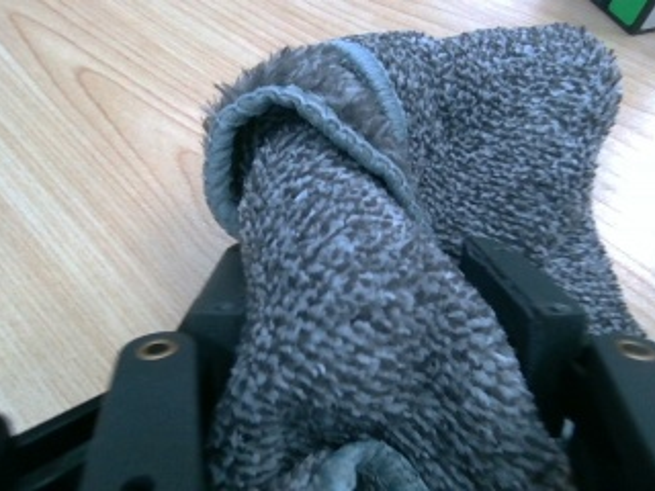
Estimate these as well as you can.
Q: Determine the additional camera distance of pixel (25, 113) over the cloth at (379, 285).
(A) 782mm (B) 376mm (C) 180mm (D) 87mm
A: D
Q: Along the viewing direction, how far away is pixel (222, 25)?
(A) 177mm (B) 289mm
A: A
Q: Between pixel (346, 142) and pixel (39, 303), which is further from where the shot was taken?
(A) pixel (346, 142) (B) pixel (39, 303)
A: B
